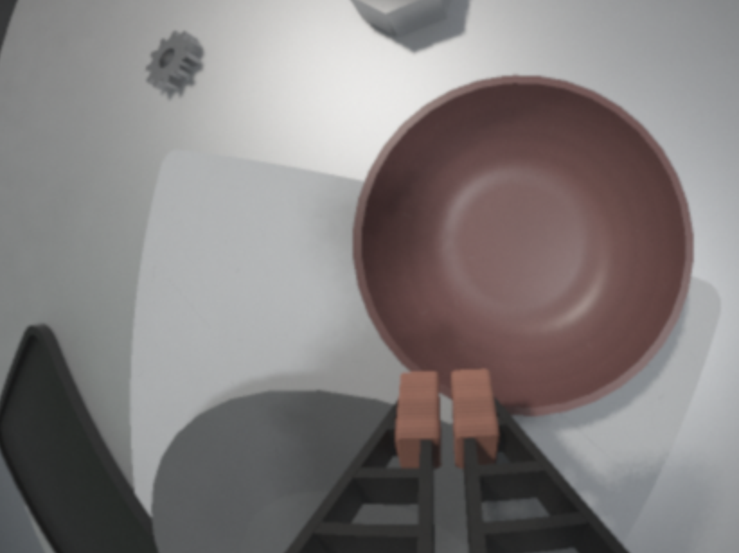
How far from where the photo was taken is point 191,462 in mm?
176

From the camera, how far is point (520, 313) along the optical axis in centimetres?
14.1

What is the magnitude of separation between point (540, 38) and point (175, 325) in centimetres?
21.3

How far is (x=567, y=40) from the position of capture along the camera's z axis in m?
0.137

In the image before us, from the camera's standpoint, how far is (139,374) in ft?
0.684

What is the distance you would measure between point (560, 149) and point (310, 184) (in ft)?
0.326

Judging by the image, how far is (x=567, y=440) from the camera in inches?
5.47

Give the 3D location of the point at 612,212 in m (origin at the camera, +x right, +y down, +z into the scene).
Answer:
(0.084, -0.024, 0.126)

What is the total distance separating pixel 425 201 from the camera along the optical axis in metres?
0.145

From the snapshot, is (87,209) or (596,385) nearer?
(596,385)

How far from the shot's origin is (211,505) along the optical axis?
18.3 centimetres

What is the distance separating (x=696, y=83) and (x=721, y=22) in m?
0.042

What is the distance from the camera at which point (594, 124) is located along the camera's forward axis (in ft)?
0.379

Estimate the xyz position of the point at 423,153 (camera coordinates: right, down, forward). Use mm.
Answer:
(17, -42, 136)

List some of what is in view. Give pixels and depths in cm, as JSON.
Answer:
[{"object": "bowl", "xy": [524, 241], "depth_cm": 14.0}, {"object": "tray", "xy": [74, 480], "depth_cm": 24.3}, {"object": "plate", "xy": [274, 485], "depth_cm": 17.4}, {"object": "gear", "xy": [180, 65], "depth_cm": 18.6}]

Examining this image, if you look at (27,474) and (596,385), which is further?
(27,474)

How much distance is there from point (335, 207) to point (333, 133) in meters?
0.032
